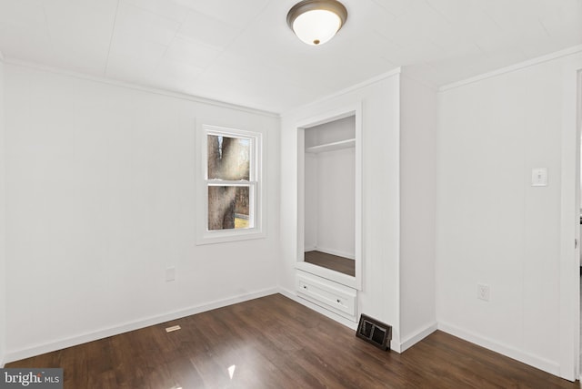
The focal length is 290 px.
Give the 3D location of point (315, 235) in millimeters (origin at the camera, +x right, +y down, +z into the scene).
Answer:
(417, 708, 5031)

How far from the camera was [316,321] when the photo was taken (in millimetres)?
3027

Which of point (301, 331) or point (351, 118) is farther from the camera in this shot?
point (351, 118)

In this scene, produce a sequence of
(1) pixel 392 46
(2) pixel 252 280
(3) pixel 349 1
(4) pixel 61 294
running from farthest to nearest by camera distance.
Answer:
(2) pixel 252 280 > (4) pixel 61 294 > (1) pixel 392 46 > (3) pixel 349 1

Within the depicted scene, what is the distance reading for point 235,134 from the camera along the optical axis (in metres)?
3.58

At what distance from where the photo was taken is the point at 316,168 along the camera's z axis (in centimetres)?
500

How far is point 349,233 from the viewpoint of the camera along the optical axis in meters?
4.48

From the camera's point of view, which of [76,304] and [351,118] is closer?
[76,304]

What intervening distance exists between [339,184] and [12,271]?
3853 mm

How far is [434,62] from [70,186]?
3.20 meters

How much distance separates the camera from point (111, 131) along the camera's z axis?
2697 mm

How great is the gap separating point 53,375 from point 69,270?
31.5 inches

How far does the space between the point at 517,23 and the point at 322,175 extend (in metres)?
3.34

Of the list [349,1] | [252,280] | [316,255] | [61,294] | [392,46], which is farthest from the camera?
[316,255]

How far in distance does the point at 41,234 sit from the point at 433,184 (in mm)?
3500

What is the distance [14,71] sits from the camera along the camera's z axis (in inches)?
89.7

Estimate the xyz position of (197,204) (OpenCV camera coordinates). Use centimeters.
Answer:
(-103, 11, 322)

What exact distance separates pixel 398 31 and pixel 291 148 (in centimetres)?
200

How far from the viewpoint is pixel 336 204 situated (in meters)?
4.69

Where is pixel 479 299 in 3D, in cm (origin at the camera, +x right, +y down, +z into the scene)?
(167, 93, 258)

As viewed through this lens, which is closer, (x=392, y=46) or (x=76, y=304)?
(x=392, y=46)

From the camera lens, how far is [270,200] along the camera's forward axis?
12.5ft

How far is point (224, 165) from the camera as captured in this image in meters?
3.56
